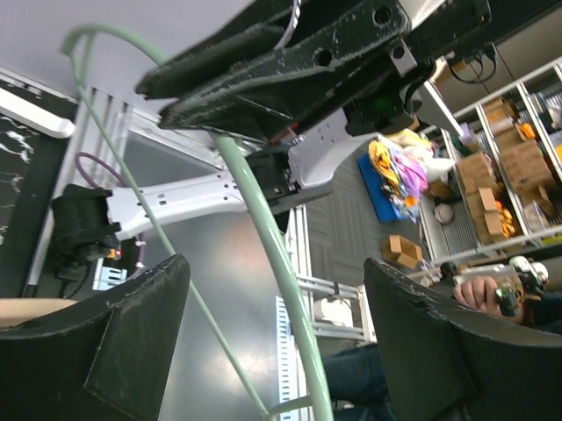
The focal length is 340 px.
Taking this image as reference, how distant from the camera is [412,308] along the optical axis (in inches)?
3.60

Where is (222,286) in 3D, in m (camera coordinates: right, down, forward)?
(-0.121, 0.147, 0.692)

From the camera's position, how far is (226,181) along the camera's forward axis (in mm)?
496

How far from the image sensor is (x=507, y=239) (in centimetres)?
298.2

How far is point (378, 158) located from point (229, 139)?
2820 millimetres

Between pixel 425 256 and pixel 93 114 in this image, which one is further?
pixel 425 256

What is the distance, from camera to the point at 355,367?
1.015 meters

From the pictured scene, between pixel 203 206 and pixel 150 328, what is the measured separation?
1.241 feet

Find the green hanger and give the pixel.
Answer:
(264, 228)

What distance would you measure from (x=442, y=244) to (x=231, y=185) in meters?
3.416

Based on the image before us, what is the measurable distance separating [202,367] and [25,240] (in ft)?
1.132

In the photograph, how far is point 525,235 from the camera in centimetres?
291.6

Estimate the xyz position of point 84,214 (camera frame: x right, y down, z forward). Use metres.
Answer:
(-0.245, 0.001, 0.421)

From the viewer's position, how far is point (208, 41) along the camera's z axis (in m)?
0.154

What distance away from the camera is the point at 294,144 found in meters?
0.480

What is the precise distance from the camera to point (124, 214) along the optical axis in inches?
17.28

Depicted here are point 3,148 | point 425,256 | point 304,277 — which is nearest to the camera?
point 3,148

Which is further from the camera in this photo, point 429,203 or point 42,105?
point 429,203
